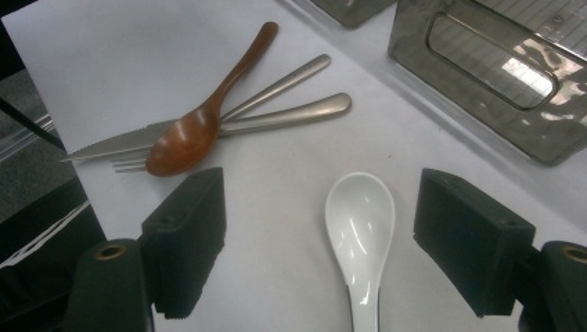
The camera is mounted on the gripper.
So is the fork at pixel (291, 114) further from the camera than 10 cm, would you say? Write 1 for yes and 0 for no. 1
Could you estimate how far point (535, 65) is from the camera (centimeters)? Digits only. 16.3
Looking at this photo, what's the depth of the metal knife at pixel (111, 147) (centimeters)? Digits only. 23.9
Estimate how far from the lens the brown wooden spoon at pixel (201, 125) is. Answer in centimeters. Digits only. 22.1
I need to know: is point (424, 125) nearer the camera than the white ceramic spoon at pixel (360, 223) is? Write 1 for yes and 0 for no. 0
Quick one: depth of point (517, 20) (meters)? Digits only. 0.258
